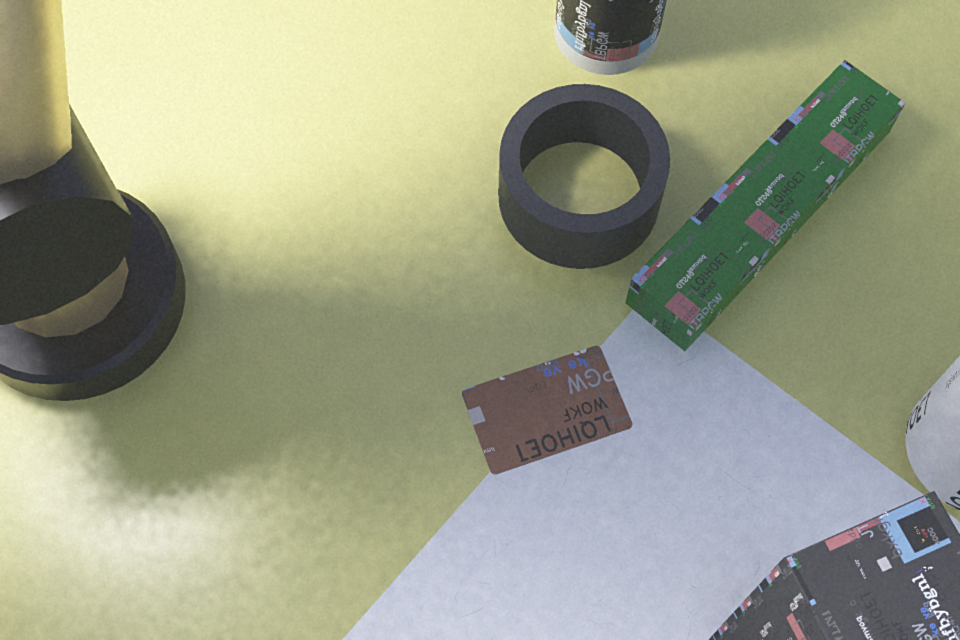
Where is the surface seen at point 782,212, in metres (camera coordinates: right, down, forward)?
(0.176, -0.062, 0.770)

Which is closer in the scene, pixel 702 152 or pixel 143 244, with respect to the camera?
pixel 143 244

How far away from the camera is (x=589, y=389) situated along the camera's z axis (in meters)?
0.764

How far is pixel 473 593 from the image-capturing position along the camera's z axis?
2.356 feet

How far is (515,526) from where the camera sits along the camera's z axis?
2.404ft

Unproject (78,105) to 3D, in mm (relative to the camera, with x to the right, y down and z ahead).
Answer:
(-254, -136, 841)

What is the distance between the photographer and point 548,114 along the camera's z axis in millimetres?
789

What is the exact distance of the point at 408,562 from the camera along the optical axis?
72.6cm

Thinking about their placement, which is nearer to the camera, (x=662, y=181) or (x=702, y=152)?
(x=662, y=181)

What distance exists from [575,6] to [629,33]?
3.8 centimetres

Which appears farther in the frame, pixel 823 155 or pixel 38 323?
pixel 823 155

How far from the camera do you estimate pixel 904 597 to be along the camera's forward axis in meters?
0.526

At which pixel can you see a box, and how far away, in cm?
(762,205), 77.2 cm

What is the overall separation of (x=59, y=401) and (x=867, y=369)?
1.532 ft

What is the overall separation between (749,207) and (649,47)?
0.137 meters

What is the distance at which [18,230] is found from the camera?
1.981ft

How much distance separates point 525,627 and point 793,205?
28.7cm

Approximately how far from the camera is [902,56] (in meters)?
0.856
